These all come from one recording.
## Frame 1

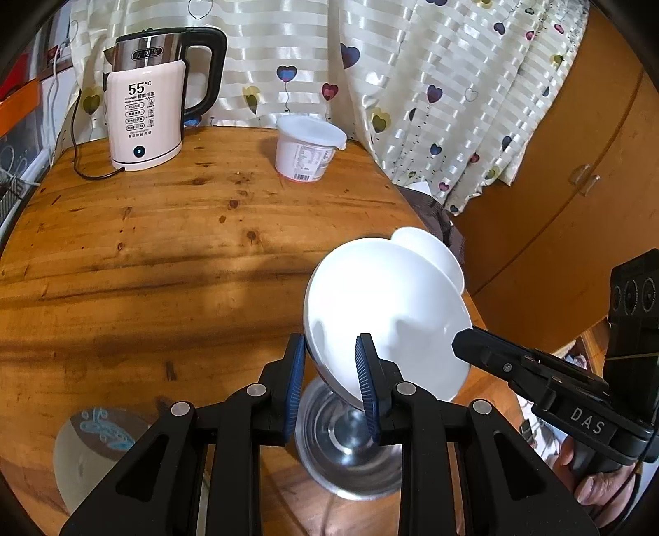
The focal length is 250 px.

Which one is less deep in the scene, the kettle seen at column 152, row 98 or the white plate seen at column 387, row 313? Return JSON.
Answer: {"result": "white plate"}
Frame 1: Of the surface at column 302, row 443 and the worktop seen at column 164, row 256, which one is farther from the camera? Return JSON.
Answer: {"result": "worktop seen at column 164, row 256"}
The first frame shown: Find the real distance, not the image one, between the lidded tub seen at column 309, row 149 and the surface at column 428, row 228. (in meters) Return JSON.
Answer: {"result_m": 0.514}
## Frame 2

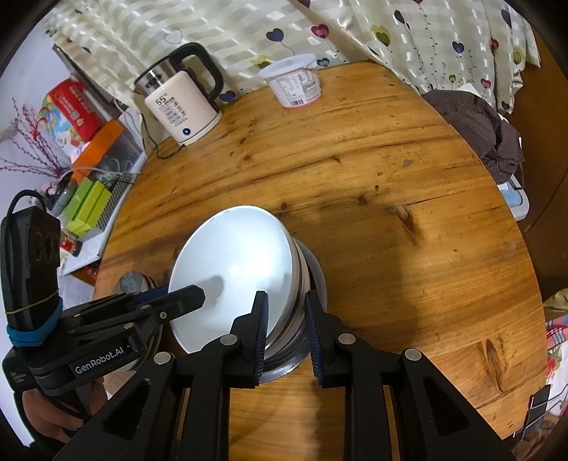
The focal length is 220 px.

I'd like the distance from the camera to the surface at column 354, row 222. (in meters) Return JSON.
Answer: {"result_m": 0.206}
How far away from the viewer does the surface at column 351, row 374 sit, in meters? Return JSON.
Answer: {"result_m": 0.061}
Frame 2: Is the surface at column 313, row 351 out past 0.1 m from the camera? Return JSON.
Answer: {"result": false}
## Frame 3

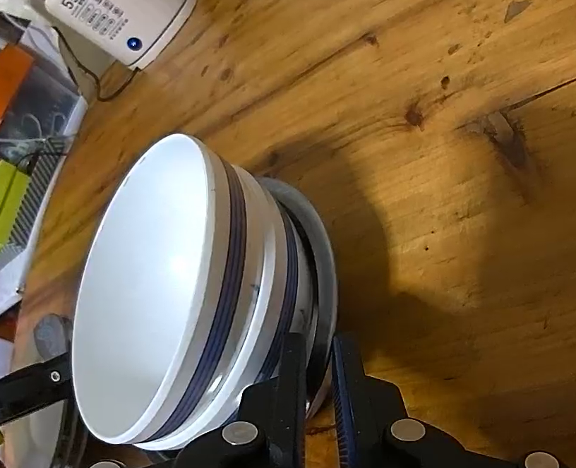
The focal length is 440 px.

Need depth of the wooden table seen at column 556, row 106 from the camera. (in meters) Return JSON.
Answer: {"result_m": 0.140}
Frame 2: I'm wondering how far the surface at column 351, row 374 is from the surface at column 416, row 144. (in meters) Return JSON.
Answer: {"result_m": 0.274}
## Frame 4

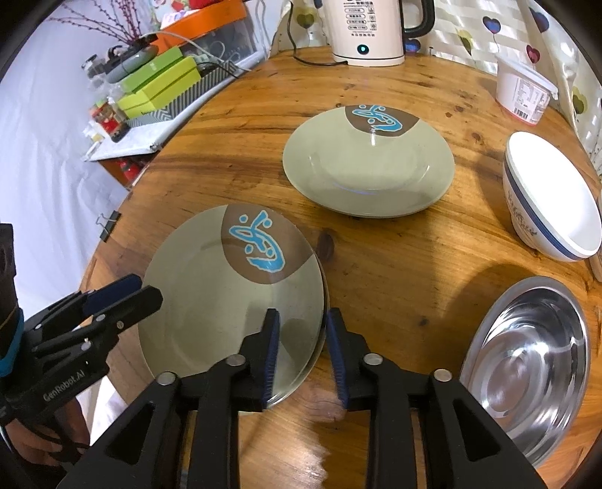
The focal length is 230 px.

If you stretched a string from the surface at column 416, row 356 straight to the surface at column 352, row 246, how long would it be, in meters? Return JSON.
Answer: {"result_m": 0.087}
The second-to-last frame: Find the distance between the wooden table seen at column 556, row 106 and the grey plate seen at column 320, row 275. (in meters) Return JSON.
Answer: {"result_m": 0.113}
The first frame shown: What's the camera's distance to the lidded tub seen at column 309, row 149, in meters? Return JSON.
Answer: {"result_m": 0.345}
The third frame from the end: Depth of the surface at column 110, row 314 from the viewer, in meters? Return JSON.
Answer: {"result_m": 0.134}
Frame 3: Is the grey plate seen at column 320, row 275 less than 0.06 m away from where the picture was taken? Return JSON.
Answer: {"result": false}
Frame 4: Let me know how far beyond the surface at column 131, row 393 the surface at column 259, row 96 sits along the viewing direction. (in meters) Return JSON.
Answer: {"result_m": 0.155}
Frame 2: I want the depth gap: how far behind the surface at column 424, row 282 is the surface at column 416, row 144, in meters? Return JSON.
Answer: {"result_m": 0.068}
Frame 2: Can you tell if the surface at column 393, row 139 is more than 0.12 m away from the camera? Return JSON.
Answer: {"result": true}
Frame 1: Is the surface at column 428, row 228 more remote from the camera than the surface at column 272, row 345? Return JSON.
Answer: {"result": true}
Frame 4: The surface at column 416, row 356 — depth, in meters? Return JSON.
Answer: {"result_m": 0.120}
